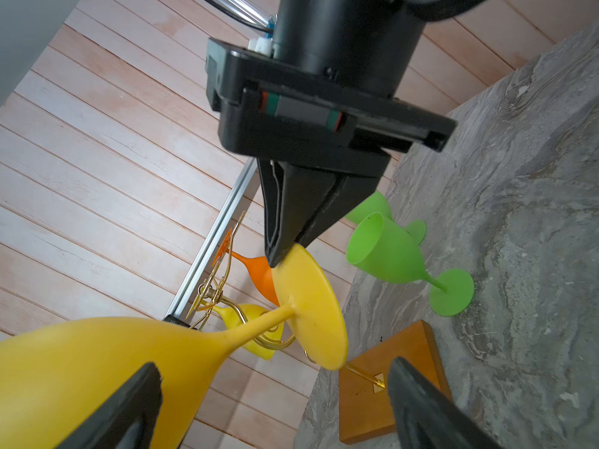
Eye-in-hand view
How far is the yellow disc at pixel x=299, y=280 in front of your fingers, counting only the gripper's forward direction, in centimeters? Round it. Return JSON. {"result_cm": 5}
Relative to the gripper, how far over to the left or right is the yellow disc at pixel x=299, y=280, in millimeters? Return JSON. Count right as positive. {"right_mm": 14}
